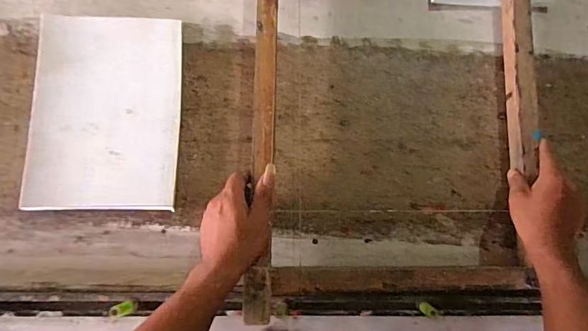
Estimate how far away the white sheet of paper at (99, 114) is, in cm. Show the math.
Opposite edges: (99, 16), (99, 210)
True size ≈ 27.4 cm
Size in pixels = 210 - 16 = 194 px
Focal length ≈ 440 px
Distance = focal length * true size / size in pixels = 440 * 27.4 / 194 = 62.1 cm
